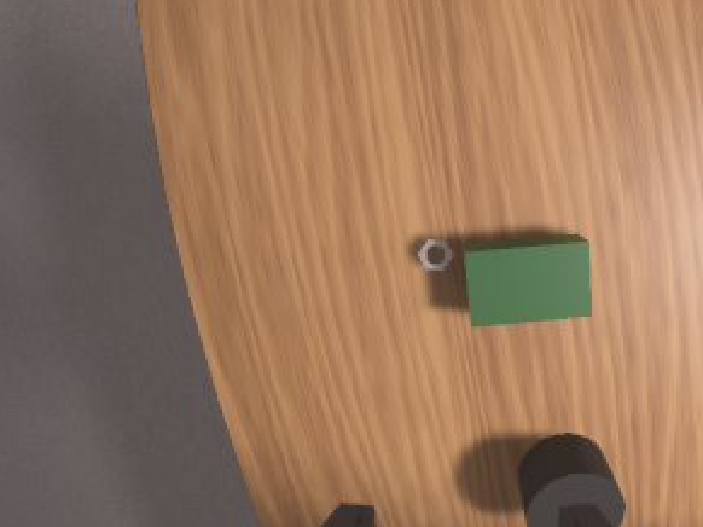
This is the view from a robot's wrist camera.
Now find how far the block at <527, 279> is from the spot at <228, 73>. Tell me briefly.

Approximately 0.197 m.

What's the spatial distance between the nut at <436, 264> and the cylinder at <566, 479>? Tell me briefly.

roughly 0.134 m

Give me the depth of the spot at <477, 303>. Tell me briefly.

The depth is 0.299 m.

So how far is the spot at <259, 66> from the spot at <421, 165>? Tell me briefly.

Looks like 0.105 m.

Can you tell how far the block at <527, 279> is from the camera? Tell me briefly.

About 0.293 m from the camera.

